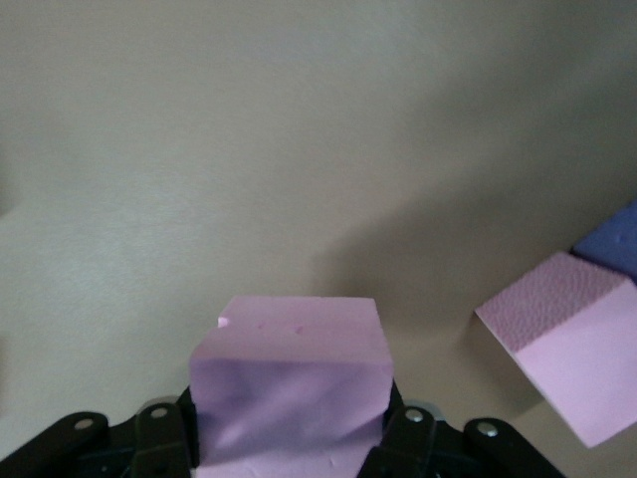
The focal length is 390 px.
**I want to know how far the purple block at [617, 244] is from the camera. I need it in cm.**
Roughly 19.6 centimetres from the viewpoint.

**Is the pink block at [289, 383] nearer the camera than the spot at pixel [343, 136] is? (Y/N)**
Y.

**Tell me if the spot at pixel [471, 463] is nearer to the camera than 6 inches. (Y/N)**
Y.

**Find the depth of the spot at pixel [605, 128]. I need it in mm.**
I'd estimate 208 millimetres.

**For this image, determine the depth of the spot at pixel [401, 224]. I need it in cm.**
22.5 centimetres, roughly.

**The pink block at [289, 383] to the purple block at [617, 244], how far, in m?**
That's roughly 0.185 metres.

